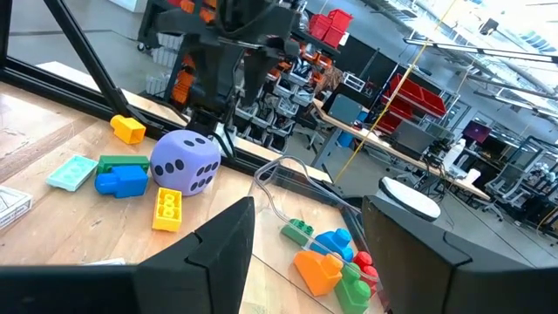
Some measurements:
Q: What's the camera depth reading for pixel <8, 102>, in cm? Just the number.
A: 44.3
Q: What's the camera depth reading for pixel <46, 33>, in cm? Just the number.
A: 288.2
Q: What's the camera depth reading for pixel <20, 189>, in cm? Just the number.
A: 32.0
